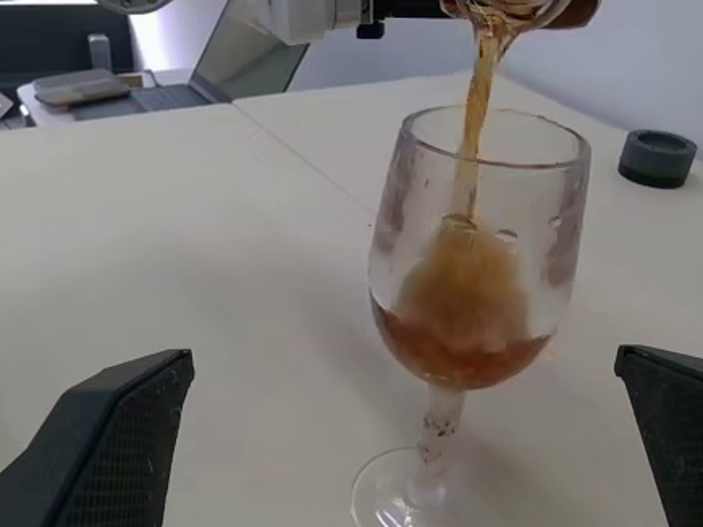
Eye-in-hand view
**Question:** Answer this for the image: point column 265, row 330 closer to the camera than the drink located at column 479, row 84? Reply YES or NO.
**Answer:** NO

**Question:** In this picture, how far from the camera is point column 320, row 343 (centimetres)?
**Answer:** 37.4 cm

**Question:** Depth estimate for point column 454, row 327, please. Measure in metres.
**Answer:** 0.212 m

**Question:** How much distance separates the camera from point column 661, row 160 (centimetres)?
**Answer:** 59.4 cm

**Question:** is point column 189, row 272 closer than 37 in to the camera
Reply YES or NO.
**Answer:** YES

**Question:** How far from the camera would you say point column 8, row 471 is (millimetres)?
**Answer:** 63 mm

